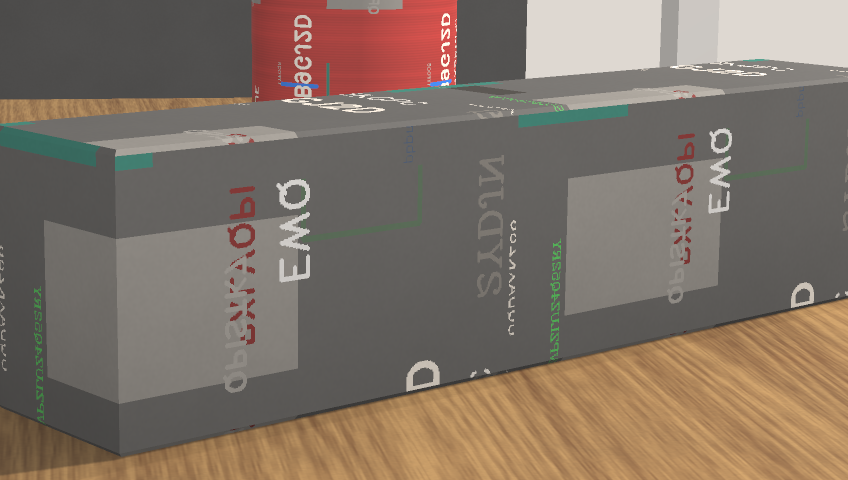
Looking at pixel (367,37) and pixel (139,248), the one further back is pixel (367,37).
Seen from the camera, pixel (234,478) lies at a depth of 274 mm.
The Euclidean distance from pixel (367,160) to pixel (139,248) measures 43 mm.
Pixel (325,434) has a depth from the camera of 296 mm.
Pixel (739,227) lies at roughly 367 mm from the camera.
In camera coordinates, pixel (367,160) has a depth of 304 mm.
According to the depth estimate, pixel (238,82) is 904 mm from the camera.
